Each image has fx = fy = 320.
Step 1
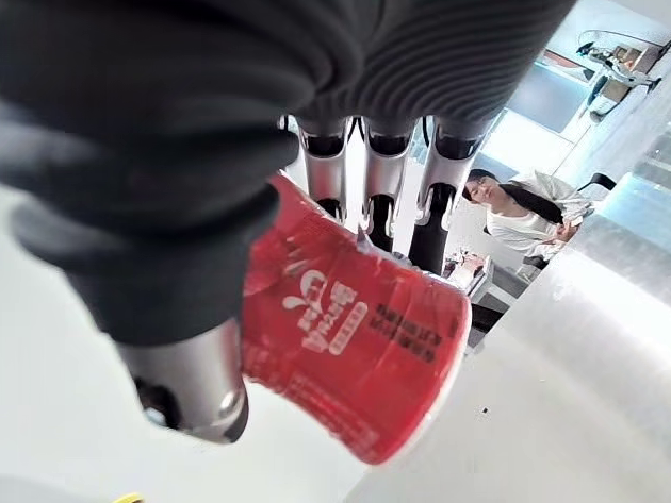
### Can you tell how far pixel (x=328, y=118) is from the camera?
10.0 cm

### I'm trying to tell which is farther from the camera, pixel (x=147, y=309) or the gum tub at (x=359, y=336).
the gum tub at (x=359, y=336)

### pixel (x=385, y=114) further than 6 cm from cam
yes

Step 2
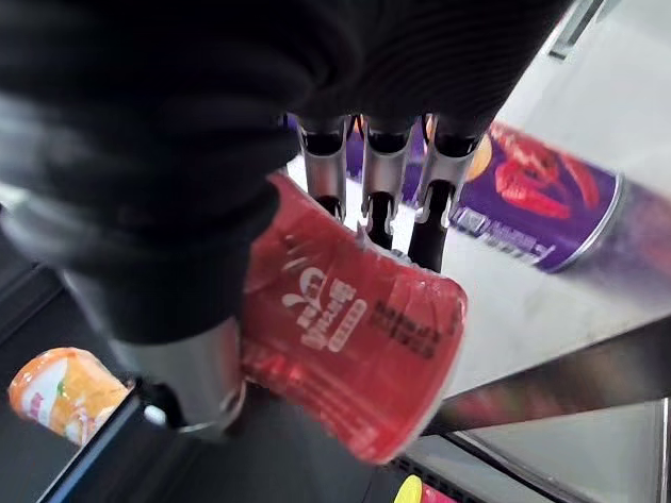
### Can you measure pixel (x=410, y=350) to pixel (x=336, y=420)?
2.7 cm

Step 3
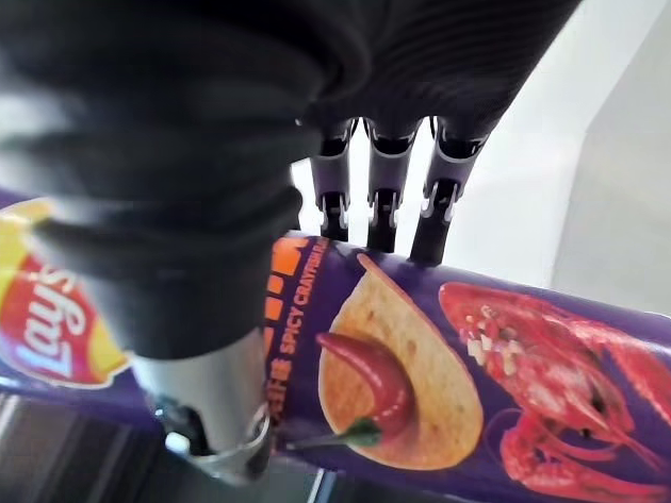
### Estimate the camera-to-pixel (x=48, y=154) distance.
4.1 cm

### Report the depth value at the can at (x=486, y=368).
8.8 cm

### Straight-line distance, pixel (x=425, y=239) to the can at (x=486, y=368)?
5.2 cm

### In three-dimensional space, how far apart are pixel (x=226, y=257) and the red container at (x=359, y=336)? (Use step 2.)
4.4 cm

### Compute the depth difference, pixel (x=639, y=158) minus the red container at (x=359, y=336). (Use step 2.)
15.1 cm

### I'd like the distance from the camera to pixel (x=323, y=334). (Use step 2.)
8.5 cm

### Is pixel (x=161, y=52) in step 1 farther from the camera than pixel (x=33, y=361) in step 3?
no

